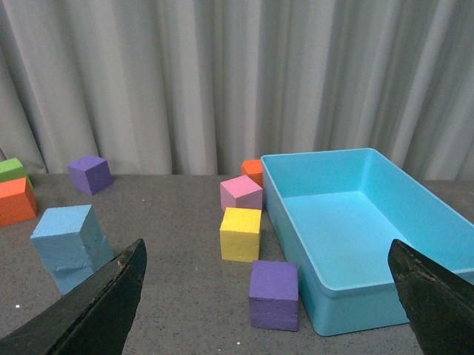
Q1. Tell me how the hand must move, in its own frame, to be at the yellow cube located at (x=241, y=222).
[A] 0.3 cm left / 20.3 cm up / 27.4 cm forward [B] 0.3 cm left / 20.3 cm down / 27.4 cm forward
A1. B

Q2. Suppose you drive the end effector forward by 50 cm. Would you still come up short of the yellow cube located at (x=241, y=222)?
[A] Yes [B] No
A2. B

